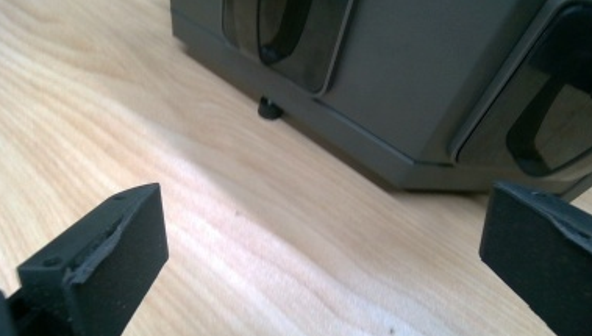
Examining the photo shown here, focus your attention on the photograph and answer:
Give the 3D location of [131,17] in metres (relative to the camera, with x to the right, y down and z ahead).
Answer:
(-0.146, -0.133, 0.299)

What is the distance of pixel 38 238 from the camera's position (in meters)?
0.16

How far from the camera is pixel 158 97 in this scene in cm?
23.4

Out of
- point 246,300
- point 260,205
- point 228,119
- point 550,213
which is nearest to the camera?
point 550,213

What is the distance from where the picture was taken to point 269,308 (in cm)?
15.1

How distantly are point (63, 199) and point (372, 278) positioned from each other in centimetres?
16.3

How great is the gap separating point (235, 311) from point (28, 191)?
126mm

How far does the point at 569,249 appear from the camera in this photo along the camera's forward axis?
0.07m

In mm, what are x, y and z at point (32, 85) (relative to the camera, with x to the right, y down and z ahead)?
(-179, -56, 226)

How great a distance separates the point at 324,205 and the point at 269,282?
0.178 feet

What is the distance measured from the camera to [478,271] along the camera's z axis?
17.7cm

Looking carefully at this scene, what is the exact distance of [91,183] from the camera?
181 millimetres

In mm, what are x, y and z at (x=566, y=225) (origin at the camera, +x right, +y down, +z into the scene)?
(57, 12, 72)

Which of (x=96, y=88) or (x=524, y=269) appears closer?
(x=524, y=269)

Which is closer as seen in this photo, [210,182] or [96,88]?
[210,182]

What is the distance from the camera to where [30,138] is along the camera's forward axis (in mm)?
196

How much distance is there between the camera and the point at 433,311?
160 millimetres

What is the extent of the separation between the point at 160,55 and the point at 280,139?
0.13m

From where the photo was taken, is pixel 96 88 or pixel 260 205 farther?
pixel 96 88

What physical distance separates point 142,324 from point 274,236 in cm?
7.0

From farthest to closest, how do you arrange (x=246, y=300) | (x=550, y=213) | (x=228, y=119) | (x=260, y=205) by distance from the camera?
1. (x=228, y=119)
2. (x=260, y=205)
3. (x=246, y=300)
4. (x=550, y=213)

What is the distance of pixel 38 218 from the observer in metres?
0.16

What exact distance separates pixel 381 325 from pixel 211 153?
13.2cm
